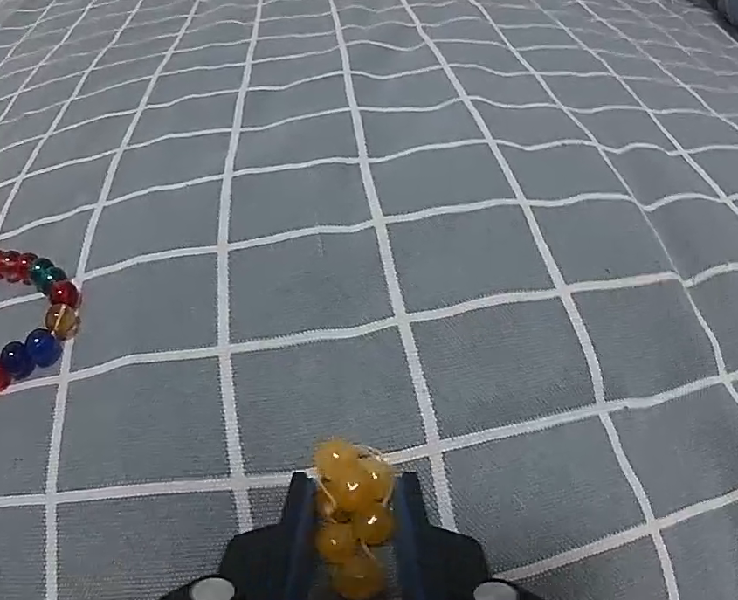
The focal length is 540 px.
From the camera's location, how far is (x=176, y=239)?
168 mm

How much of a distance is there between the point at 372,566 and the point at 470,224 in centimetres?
11.0

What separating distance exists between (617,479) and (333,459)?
7.2cm

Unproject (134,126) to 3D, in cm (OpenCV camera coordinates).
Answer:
(-10.5, -8.1, 21.9)

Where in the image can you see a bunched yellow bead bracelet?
(357, 520)

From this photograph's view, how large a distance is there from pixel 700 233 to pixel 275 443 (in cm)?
16.5

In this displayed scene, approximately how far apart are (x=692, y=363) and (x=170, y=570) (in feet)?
0.504

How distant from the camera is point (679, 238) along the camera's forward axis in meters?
0.171

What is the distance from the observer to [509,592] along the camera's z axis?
7.1 centimetres

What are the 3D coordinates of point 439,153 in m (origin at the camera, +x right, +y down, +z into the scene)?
(0.026, -0.055, 0.197)

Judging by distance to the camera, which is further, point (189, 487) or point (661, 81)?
point (661, 81)

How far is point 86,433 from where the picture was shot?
0.408 feet

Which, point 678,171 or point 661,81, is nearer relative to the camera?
point 678,171

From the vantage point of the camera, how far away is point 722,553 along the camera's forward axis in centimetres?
10.7

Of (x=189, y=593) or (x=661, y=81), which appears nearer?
(x=189, y=593)

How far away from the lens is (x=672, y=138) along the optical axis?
216mm

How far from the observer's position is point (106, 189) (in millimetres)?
187

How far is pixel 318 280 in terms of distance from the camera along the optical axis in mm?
157
